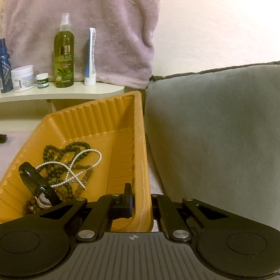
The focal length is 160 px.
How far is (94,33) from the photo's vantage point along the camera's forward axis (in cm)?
29.2

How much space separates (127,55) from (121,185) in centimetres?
30.6

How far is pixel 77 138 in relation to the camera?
1.081 feet

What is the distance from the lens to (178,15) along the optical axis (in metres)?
0.330

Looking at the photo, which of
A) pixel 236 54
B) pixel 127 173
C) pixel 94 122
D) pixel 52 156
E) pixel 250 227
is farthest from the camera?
pixel 236 54

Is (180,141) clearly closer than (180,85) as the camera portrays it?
Yes

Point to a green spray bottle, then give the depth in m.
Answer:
(64, 53), 0.290 m

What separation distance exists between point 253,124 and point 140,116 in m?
0.140

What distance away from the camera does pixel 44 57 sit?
1.039 ft

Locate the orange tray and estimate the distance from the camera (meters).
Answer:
[94, 114], 0.314 meters

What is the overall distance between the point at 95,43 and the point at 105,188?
31.2 cm

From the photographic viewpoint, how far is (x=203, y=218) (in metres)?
0.063

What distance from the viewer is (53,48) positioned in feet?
1.008

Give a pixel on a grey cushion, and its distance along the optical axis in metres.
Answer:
(224,133), 0.180 metres

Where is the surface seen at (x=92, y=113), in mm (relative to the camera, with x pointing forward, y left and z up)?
(310, 96, 54)

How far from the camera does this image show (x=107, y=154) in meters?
0.265

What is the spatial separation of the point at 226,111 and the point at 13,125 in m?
0.517

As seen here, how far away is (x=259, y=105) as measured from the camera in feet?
0.482

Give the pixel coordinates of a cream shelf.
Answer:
(47, 95)

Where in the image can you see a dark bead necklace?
[62, 150]

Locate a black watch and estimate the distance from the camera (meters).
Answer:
(34, 179), 0.148 meters

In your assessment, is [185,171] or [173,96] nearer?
[185,171]

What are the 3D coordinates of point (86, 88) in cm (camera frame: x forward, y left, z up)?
(34.1, 12.3, 11.9)
